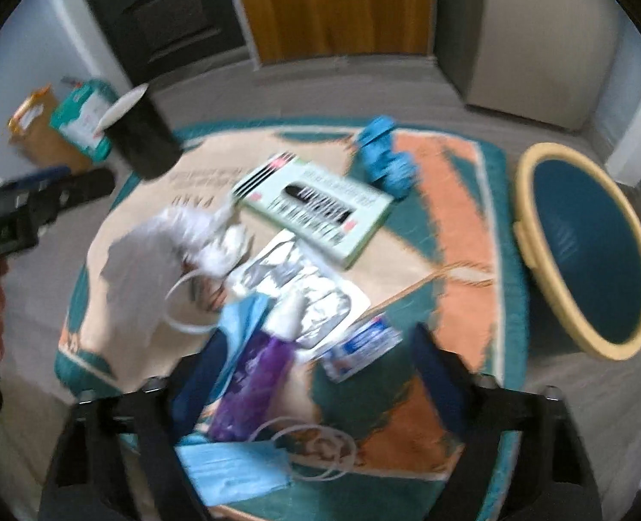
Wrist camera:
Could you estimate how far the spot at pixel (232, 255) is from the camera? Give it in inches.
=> 8.4 in
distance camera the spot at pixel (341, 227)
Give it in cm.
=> 20.1 cm
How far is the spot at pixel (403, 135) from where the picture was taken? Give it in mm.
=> 261 mm
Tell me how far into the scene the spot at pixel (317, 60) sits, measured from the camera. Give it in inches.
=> 28.1 in
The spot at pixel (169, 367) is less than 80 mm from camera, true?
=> No
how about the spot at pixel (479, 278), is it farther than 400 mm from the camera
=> No
